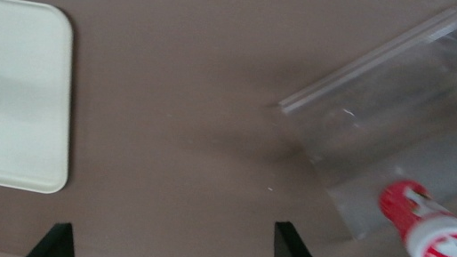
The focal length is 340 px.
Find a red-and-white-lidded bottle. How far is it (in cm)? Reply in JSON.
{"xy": [428, 227], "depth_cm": 29.7}
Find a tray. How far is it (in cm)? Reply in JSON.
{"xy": [6, 98], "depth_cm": 46.4}
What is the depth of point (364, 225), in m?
0.489
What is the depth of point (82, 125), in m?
0.471
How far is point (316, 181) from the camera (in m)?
0.473
